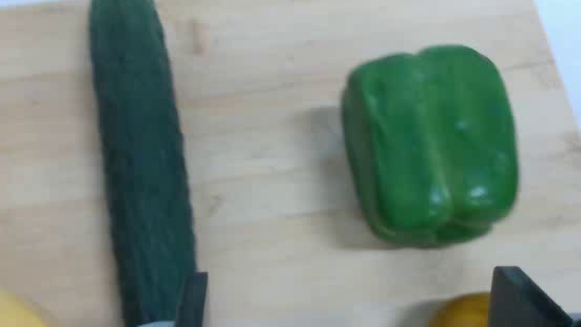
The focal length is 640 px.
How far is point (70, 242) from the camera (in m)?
0.293
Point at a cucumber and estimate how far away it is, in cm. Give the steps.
Position in the image: (139, 124)
Edge pixels: (102, 149), (182, 140)
Size in pixels = sqrt((182 - 102)**2 + (149 - 140)**2) = 81 px
Real size ~ 3.5 cm
Depth = focal length * real size / size in pixels = 640 * 3.5 / 81 = 27.7 cm
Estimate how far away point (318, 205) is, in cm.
30.0
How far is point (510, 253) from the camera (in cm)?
29.1
